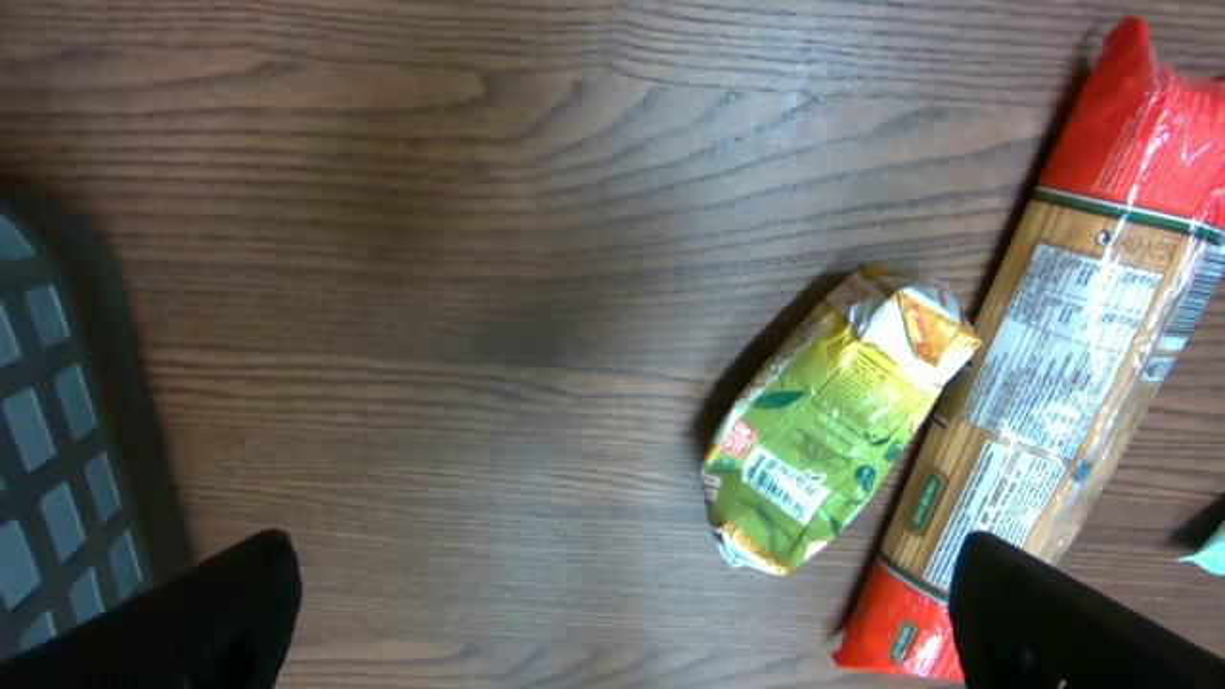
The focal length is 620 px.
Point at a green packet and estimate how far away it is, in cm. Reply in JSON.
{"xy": [831, 408], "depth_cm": 24.4}
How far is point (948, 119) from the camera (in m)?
0.251
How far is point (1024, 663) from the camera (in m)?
0.076
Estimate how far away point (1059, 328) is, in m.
0.244
